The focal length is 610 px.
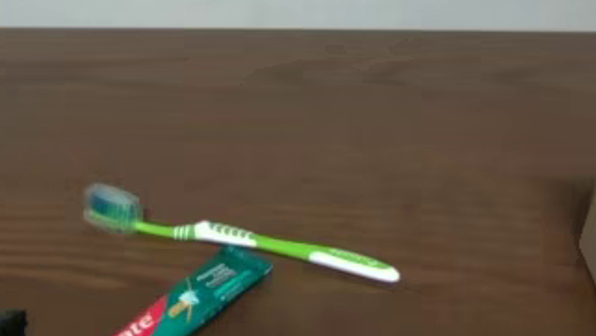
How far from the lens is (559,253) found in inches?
13.72

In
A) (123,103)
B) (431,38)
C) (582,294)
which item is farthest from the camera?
(431,38)

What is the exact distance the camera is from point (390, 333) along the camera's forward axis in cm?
30.6

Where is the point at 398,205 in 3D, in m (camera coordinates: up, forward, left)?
(-0.023, 0.386, -0.064)

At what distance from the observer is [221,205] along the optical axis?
1.276 ft

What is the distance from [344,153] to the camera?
433mm

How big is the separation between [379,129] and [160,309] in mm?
229

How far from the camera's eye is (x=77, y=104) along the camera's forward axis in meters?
0.493

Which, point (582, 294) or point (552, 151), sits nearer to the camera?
point (582, 294)

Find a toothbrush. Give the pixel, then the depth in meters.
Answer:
[247, 236], 0.352 meters

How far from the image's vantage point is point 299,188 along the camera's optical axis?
1.319ft

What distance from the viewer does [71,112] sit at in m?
0.485

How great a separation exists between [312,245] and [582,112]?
0.267 m

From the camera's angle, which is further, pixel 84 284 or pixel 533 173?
pixel 533 173

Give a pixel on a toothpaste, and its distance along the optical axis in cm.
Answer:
[155, 333], 28.6 cm

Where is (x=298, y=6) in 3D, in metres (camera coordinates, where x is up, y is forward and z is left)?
(0.163, 0.599, 0.000)

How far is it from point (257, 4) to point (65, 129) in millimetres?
235

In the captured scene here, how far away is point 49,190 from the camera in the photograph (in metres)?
0.404
